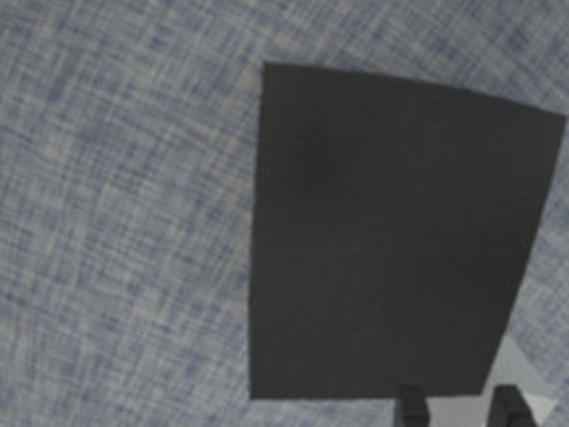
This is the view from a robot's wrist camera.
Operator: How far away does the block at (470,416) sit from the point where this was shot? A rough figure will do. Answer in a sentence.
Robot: I'd estimate 0.29 metres.
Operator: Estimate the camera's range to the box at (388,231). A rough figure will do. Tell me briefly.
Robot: Looks like 0.21 metres.
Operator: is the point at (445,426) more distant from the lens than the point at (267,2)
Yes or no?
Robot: yes
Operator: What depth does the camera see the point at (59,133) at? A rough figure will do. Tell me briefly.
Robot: 0.28 metres.
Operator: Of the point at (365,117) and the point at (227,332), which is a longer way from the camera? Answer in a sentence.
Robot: The point at (227,332) is deeper.
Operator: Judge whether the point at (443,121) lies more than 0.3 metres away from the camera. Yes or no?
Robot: no
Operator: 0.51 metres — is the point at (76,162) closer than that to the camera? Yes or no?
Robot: yes
